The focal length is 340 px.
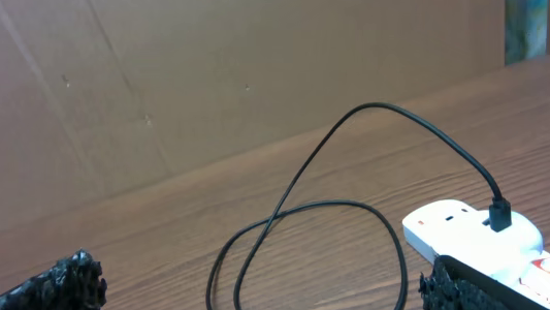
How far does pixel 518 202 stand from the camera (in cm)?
33.2

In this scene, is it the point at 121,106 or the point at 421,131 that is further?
the point at 121,106

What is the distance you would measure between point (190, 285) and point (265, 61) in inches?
15.09

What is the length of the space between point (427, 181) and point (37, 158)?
2.167 ft

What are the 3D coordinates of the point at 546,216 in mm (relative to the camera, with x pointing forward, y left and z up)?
(308, -248, -56)

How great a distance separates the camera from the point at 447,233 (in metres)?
0.295

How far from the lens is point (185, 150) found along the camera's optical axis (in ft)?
2.080

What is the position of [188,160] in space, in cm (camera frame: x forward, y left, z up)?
(64.3, 16.7, -1.1)

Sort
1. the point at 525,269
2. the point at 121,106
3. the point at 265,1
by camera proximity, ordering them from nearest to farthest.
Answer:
the point at 525,269, the point at 265,1, the point at 121,106

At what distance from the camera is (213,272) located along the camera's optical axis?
370 millimetres

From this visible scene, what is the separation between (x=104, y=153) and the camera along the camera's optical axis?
622 millimetres

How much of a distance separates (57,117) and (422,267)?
2.027ft

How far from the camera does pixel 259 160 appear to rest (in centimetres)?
58.8

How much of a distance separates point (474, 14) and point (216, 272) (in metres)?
0.604

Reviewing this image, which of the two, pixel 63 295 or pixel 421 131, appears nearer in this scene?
pixel 63 295

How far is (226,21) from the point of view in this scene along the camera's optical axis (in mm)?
553

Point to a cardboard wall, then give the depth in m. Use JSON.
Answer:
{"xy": [200, 57], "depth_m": 0.571}

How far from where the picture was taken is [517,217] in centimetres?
24.5
